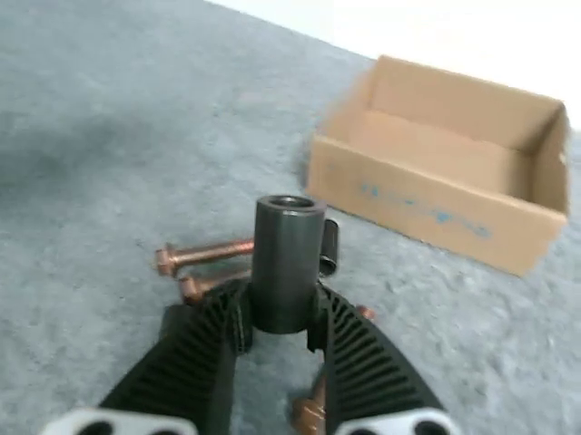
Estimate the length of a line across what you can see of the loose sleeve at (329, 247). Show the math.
Actual size ≈ 3.6 cm
Opposite edges: (328, 276), (330, 219)
Size in pixels = √((330 - 328)² + (276 - 219)²) = 57 px
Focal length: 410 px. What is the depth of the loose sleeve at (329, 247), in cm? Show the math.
Distance from the camera = focal length · actual size / size in pixels = 410 · 3.6 / 57 = 25.9 cm
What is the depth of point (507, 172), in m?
0.325
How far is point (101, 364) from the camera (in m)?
0.198
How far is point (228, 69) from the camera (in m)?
0.419
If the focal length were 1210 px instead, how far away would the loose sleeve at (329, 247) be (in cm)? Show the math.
Distance from the camera = focal length · actual size / size in pixels = 1210 · 3.6 / 57 = 76.4 cm
